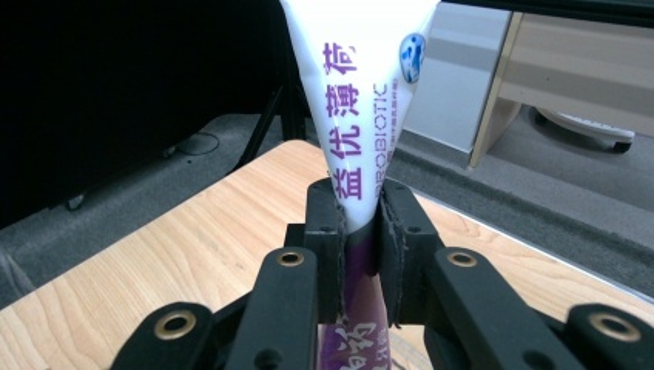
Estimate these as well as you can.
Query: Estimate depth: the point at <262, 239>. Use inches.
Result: About 14.3 inches
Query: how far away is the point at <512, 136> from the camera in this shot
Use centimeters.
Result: About 155.8 centimeters
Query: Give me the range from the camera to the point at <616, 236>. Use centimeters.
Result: About 109.2 centimeters
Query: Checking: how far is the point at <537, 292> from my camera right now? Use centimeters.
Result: About 30.5 centimeters
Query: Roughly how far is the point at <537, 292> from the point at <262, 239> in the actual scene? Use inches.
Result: About 10.7 inches
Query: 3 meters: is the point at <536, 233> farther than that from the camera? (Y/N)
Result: N
